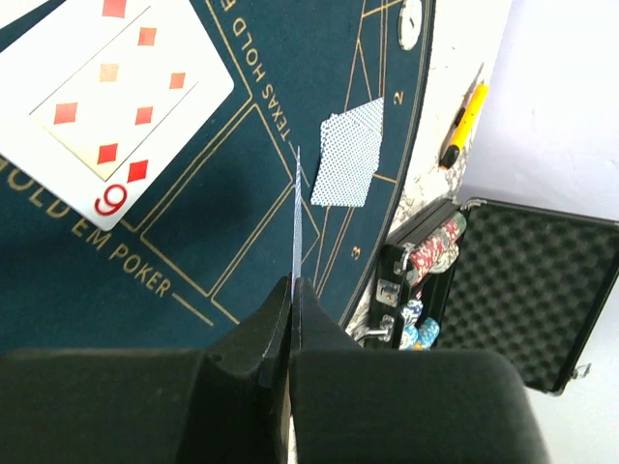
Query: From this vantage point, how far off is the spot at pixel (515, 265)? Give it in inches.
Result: I'd estimate 22.0 in.
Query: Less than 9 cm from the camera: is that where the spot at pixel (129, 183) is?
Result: nope
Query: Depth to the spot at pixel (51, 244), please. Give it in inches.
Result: I'd estimate 5.3 in.
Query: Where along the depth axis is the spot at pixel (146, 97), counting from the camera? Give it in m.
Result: Around 0.146 m.
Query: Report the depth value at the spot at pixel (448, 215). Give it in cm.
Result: I'd say 49.8 cm.
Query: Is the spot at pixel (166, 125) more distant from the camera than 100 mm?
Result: yep
